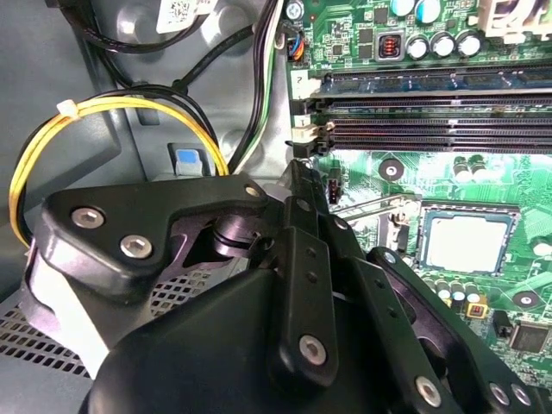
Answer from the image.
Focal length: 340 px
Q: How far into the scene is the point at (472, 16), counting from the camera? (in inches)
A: approximately 4.8 inches
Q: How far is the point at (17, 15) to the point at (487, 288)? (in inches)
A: approximately 10.4 inches
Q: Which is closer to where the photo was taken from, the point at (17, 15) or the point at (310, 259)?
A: the point at (310, 259)
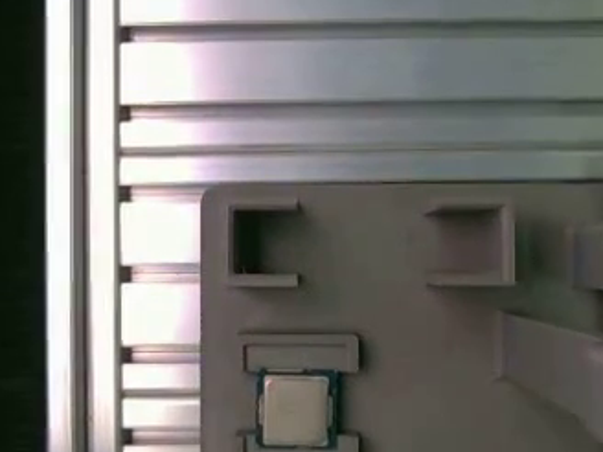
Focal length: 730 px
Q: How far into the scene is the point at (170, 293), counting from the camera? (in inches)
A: approximately 14.1 inches
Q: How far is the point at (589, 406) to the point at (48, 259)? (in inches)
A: approximately 10.1 inches
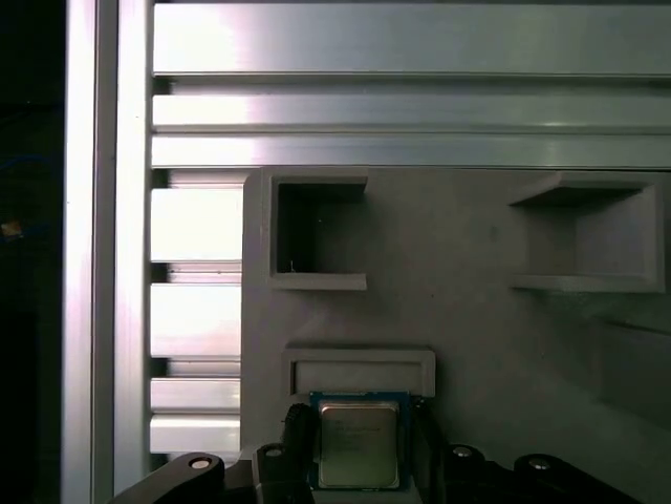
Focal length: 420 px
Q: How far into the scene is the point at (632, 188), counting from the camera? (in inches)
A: approximately 5.2 inches
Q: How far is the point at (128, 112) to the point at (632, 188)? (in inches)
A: approximately 7.6 inches
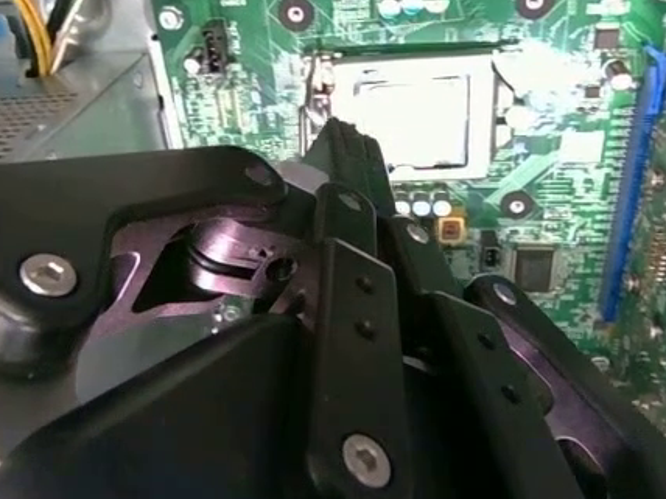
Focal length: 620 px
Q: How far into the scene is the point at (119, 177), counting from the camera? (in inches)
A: approximately 3.6 inches
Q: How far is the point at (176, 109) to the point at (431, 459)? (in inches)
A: approximately 7.0 inches
